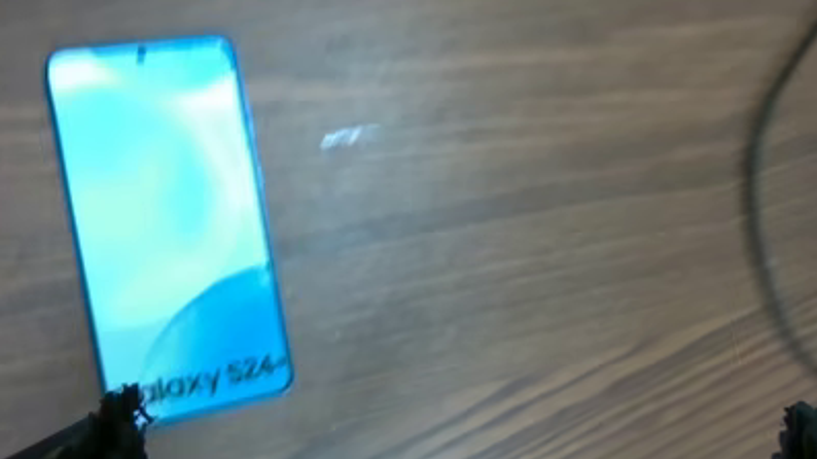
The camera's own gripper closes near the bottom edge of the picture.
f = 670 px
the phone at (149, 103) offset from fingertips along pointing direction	198 mm.
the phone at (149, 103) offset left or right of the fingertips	Left by 133 mm.
